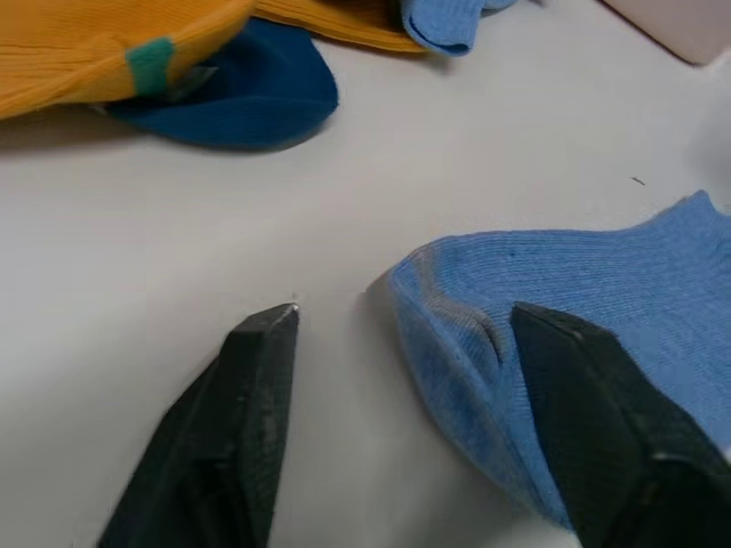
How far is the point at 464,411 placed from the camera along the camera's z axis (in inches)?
3.71

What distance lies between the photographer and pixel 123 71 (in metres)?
0.100

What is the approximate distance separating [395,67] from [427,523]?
0.178 m

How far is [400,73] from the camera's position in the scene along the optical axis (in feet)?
0.649

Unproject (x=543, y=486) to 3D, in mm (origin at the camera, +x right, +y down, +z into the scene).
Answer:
(35, 43, 90)

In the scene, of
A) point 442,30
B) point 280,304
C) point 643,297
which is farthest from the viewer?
point 442,30

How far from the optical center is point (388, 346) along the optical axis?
11.7 centimetres

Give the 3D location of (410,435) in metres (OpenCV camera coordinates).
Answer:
(0.010, 0.038, 0.105)

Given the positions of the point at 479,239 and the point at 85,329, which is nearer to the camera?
the point at 85,329

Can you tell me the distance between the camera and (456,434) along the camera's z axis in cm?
9.7

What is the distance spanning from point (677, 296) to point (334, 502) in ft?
0.482

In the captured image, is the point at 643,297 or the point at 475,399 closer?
the point at 475,399

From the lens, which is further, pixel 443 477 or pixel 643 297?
pixel 643 297

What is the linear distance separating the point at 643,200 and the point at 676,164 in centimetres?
5.2

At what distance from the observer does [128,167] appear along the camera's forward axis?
12.3 cm

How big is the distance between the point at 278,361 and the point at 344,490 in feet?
0.119

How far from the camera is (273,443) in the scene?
2.87 inches

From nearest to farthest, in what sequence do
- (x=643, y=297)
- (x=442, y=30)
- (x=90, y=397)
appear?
(x=90, y=397), (x=643, y=297), (x=442, y=30)

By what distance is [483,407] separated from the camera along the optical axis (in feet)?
0.302

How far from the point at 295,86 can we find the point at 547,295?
0.332 feet

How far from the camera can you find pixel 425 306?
0.103m

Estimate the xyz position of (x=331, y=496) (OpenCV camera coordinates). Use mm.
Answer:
(-7, 46, 93)

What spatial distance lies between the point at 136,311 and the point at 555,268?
4.54 inches
